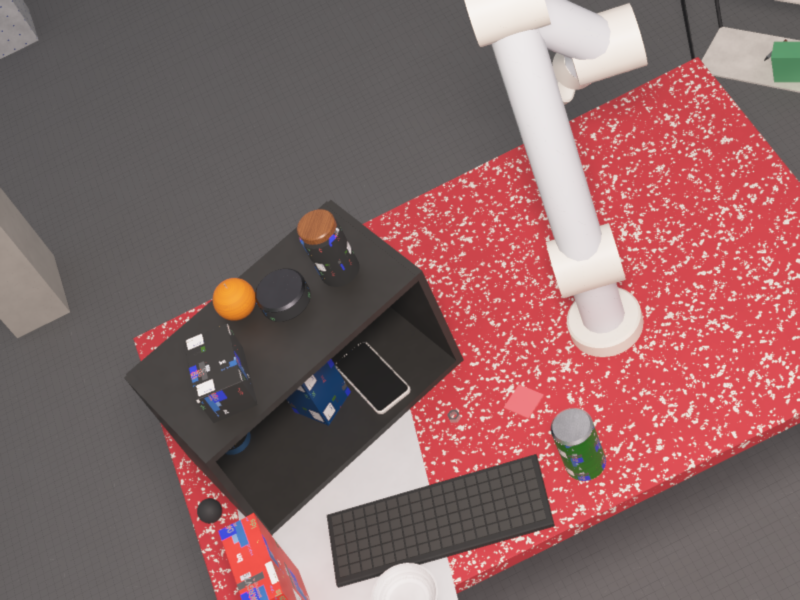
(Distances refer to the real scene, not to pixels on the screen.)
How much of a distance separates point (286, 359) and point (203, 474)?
36.1 centimetres

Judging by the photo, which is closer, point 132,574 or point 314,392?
point 314,392

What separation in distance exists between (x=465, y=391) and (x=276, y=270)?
38.8cm

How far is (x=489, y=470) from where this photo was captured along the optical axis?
234.6 centimetres

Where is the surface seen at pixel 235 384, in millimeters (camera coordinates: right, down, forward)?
(-246, 127, 2190)

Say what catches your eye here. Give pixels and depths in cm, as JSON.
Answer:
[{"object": "can", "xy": [578, 444], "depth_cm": 220.8}, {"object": "keyboard", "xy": [439, 520], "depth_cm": 231.6}]

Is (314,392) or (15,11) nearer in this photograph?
(314,392)

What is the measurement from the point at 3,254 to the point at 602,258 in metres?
2.011

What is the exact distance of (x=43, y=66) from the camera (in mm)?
4661

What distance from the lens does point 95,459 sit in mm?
3677

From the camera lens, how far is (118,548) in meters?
3.500

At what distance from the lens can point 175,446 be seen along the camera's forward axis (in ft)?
8.450

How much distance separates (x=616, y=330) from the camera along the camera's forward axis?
240.6cm

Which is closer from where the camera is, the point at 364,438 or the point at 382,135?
the point at 364,438

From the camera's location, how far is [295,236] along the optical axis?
2422 millimetres

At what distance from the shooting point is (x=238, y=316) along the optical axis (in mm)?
2319

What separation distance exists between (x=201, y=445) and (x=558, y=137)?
2.330 ft

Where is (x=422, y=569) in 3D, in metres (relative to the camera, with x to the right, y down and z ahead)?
(0.035, 0.418, 2.270)
